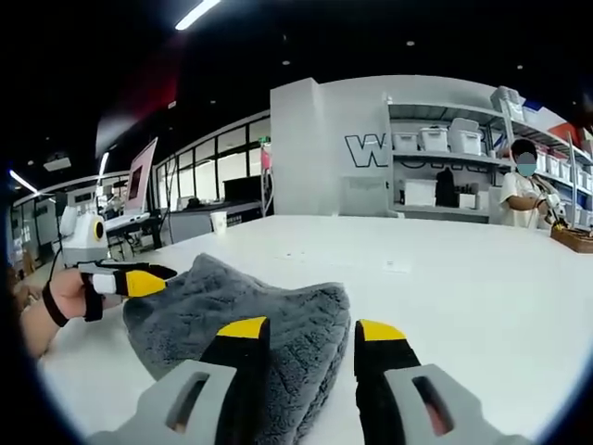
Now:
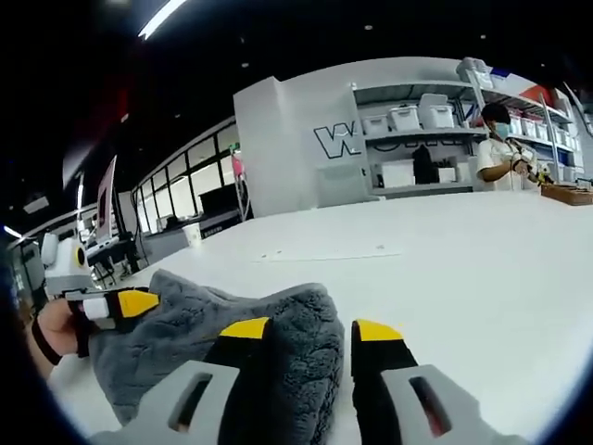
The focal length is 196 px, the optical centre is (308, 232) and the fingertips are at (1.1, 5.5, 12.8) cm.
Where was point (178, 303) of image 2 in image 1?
[224, 284]
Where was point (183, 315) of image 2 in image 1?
[229, 295]
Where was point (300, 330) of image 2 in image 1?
[325, 312]
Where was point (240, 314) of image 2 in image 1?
[277, 300]
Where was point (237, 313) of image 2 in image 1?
[275, 299]
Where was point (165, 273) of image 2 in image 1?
[209, 258]
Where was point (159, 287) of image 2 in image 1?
[203, 269]
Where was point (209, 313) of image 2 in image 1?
[250, 296]
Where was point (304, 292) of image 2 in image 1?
[330, 287]
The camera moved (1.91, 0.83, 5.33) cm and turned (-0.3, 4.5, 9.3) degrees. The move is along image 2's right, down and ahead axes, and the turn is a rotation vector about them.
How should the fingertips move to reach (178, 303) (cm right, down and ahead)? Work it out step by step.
Match in image 1: (224, 284)
Lens distortion: too large to triangulate
Estimated depth ≈ 15.0 cm
Right of the camera ≈ -12.6 cm
Down from the camera ≈ 6.9 cm
Offset = (right, down, depth) - fingertips = (-12.6, 6.9, 15.0) - (1.1, 5.5, 12.8) = (-13.7, 1.4, 2.2) cm
If I closed now, would that point be between the fingertips? no
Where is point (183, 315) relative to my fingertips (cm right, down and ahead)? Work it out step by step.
Match in image 1: (229, 295)
Lens distortion: too large to triangulate
Estimated depth ≈ 14.0 cm
Right of the camera ≈ -11.3 cm
Down from the camera ≈ 7.6 cm
Offset = (right, down, depth) - fingertips = (-11.3, 7.6, 14.0) - (1.1, 5.5, 12.8) = (-12.4, 2.1, 1.2) cm
If I closed now, would that point be between the fingertips? no
